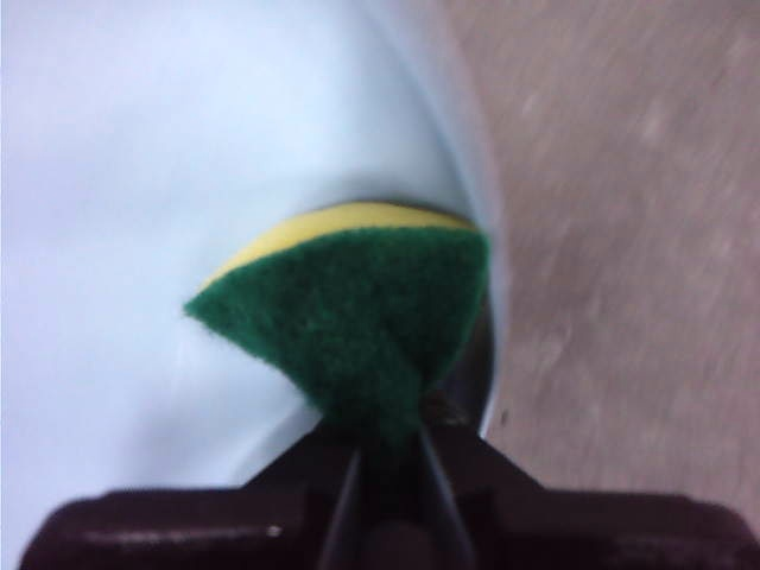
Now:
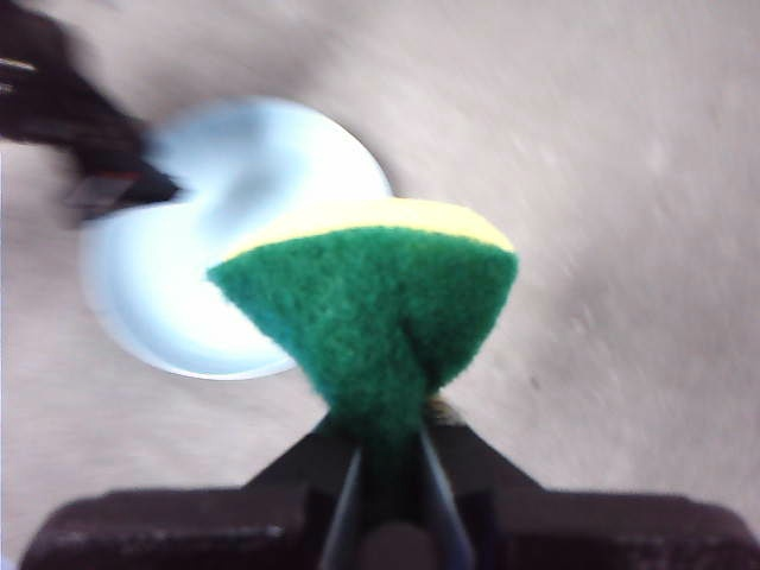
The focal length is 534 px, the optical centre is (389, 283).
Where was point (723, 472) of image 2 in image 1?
hidden
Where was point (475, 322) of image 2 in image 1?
on the gripper
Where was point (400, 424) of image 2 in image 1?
on the gripper
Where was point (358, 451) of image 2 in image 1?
on the gripper
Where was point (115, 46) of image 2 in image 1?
out of view
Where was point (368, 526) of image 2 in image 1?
on the gripper
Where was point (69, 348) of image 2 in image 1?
out of view
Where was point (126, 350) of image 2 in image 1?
out of view
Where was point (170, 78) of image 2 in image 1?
out of view
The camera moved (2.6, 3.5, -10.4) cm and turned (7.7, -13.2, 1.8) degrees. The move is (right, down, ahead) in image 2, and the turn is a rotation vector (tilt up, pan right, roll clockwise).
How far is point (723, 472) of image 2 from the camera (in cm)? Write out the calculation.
Same point in image 1: hidden, so can't triangulate
Estimated depth ≈ 31.8 cm
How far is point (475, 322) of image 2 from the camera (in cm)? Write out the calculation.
Same point in image 1: it moves with the camera, so can't triangulate
Estimated depth ≈ 10.3 cm
